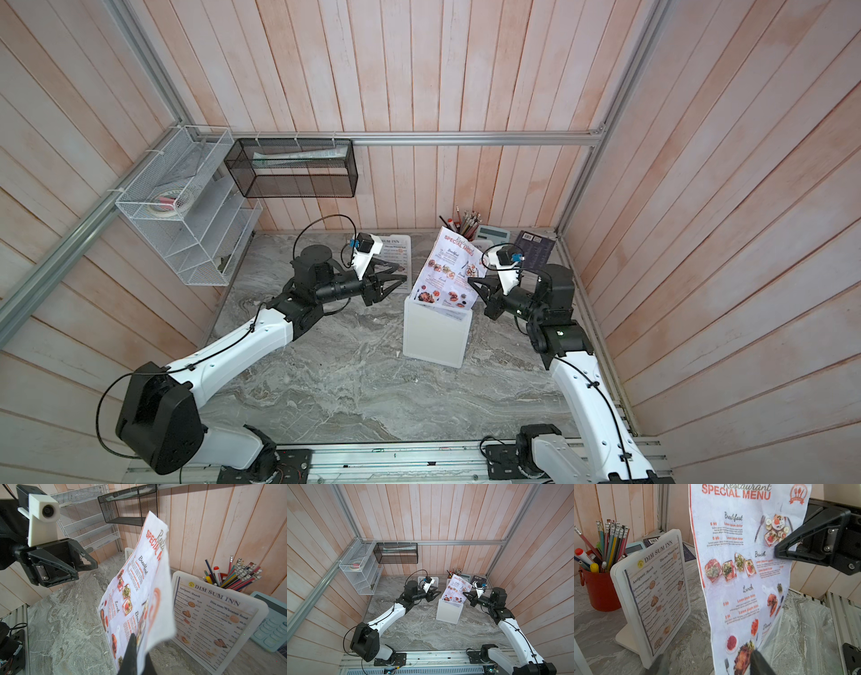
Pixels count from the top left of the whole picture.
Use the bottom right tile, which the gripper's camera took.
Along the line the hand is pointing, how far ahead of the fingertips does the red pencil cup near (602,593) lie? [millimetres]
255 mm from the fingertips.

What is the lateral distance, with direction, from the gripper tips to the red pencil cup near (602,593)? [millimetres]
About 234 mm left.

